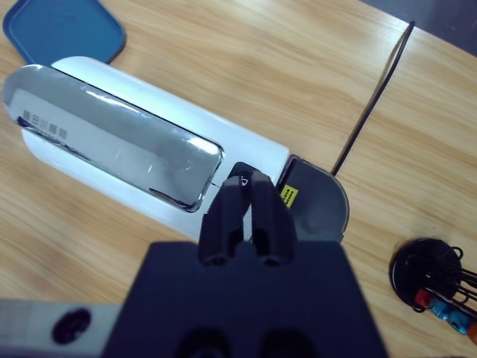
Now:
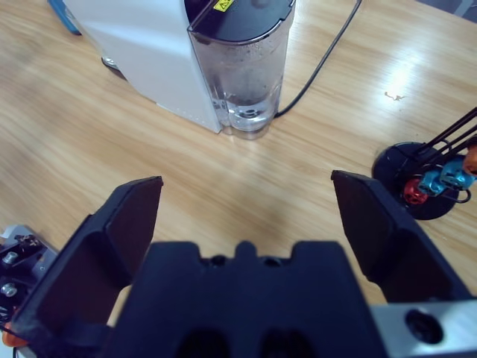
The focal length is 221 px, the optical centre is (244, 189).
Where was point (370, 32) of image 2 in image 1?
[403, 99]
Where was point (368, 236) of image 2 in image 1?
on the gripper
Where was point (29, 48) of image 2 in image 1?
hidden
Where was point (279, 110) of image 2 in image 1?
hidden
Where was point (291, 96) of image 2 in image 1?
hidden
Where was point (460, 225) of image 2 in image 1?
hidden
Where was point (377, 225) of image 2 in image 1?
on the gripper
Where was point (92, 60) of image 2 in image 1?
hidden
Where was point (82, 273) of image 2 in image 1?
on the gripper
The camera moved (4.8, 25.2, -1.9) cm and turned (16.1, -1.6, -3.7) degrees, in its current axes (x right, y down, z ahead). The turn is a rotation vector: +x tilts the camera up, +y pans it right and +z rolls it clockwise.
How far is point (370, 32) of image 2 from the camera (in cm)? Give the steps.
Same point in image 1: (403, 99)
Lens distortion: small
With the camera's turn undone = (403, 99) rotated by (-16.1, 1.6, 3.7) degrees = (405, 174)
Disparity in y = 174 - 32 = 142 px
Pixels from centre = 174 - 189 = -15 px
Depth = (focal length * move down - pixels from centre * move ahead) / disparity = (221 * 25.2 - (-15) * (-1.9)) / 142 = (5569.2 - 28.5) / 142 = 5540.7 / 142 = 39.0 cm
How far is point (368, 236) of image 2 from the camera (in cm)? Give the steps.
Same point in image 1: it moves with the camera, so can't triangulate
Estimated depth: about 8.7 cm
